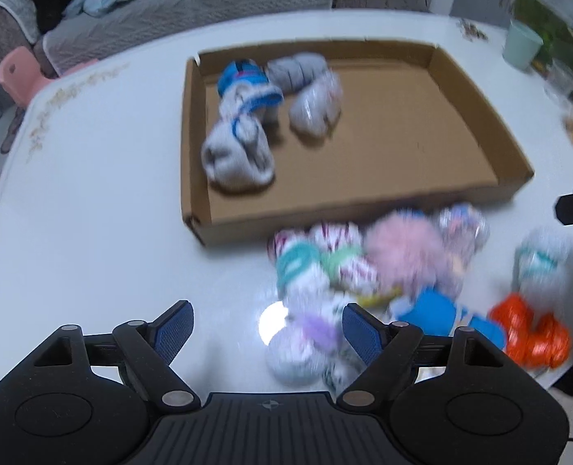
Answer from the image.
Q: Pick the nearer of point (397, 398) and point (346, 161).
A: Point (397, 398) is closest.
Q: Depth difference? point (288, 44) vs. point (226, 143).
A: The gap is 3.0in.
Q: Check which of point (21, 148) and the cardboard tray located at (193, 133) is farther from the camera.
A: Farther: point (21, 148)
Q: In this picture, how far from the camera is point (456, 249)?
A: 8.4in, roughly.
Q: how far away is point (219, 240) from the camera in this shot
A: Somewhere near 9.1in.
